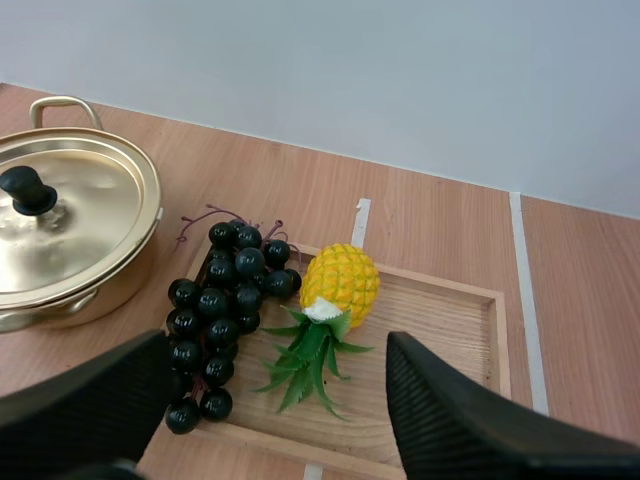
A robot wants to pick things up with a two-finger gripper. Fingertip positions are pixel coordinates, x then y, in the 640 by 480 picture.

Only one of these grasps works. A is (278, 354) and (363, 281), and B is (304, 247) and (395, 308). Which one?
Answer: B

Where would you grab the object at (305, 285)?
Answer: [[276, 286], [381, 341]]

